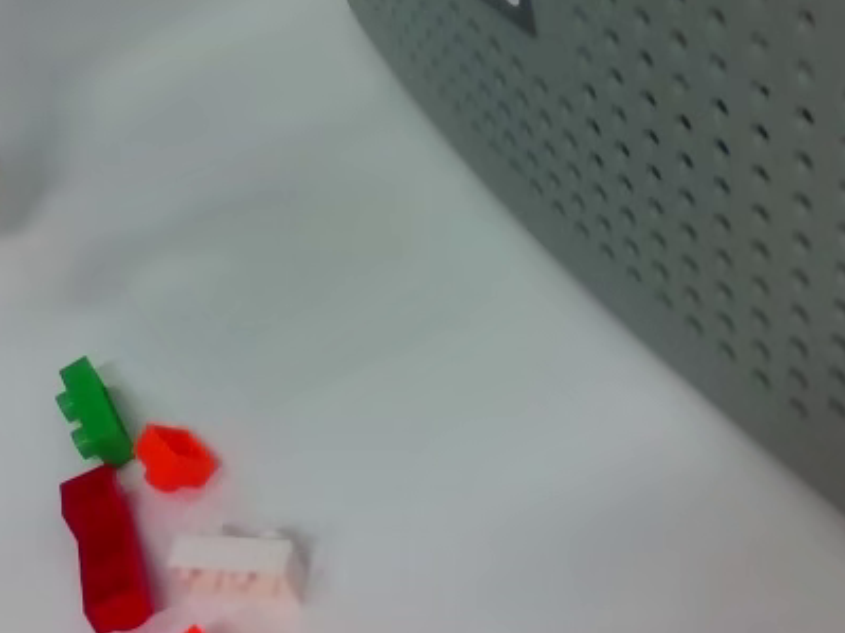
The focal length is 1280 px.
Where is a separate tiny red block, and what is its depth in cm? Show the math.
Pixel: (174, 458)
Edges: (138, 458), (214, 458)
Span in pixels = 214 − 138 = 76 px
Real span ≈ 2.0 cm
Depth = focal length × real span ÷ span in pixels = 1280 × 2.0 ÷ 76 = 33.7 cm
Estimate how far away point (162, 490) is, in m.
0.346
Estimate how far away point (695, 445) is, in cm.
30.8
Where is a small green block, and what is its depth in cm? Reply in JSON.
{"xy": [83, 401], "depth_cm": 36.1}
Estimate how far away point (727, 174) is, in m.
0.242
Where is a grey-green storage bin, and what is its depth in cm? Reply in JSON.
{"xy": [668, 47], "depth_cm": 23.5}
